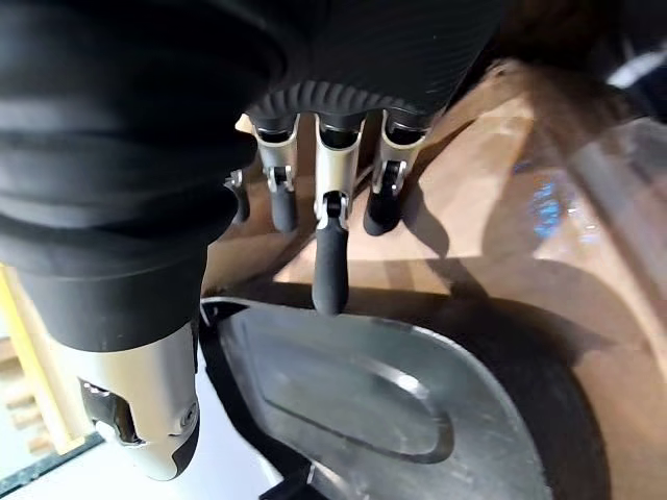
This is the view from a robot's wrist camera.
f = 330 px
Relative to the camera, is the spot at pixel x=539, y=433 nearer than the spot at pixel x=280, y=201?
yes
closer one? the spot at pixel x=570, y=354 / the spot at pixel x=183, y=300
spot at pixel x=183, y=300
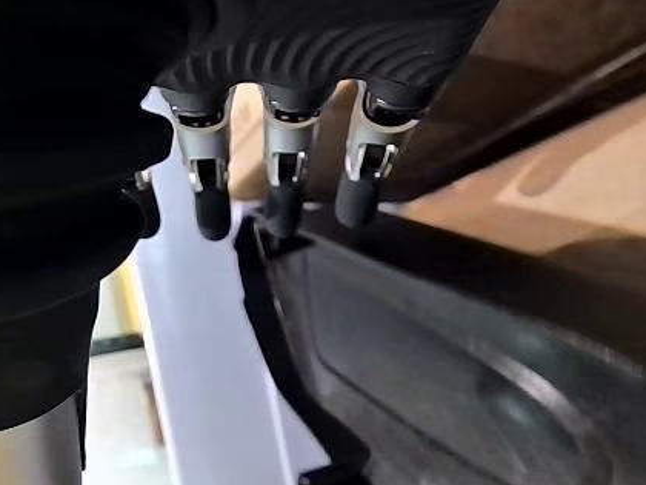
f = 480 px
Relative to the camera, is the spot at pixel x=46, y=421 nearer than the spot at pixel x=569, y=391?
yes
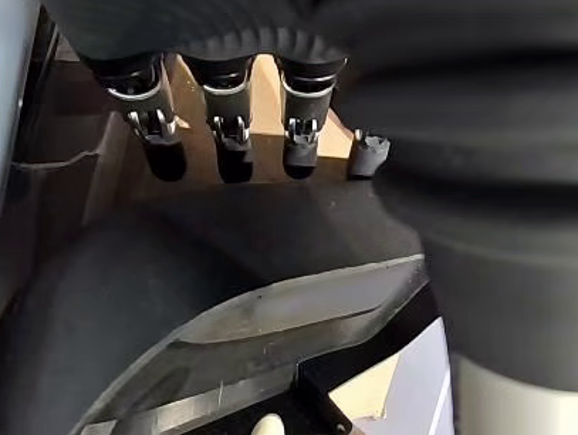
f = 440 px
Relative to the camera, is the spot at pixel x=188, y=262 nearer than the spot at pixel x=384, y=178?
no
